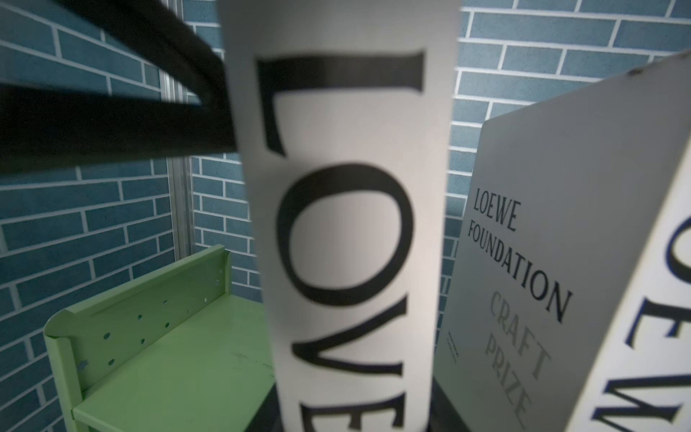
How far away from the viewer does pixel column 574, row 37 sit? I need it in centimetres.
39.6 centimetres
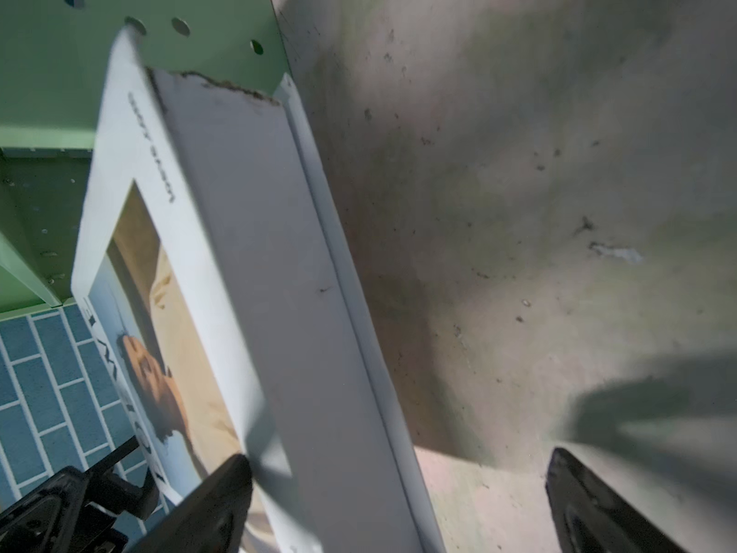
How far away from the viewer does pixel column 593, row 272 sit? I need it in centimetres.
8.2 centimetres
